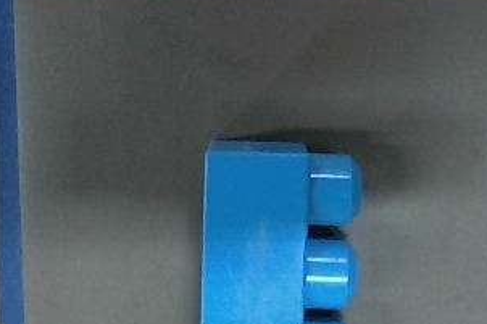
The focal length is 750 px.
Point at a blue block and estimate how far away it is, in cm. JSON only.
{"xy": [266, 273], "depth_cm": 26.8}
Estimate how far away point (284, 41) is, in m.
0.287
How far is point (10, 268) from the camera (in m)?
0.296
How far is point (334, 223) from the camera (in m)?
0.274
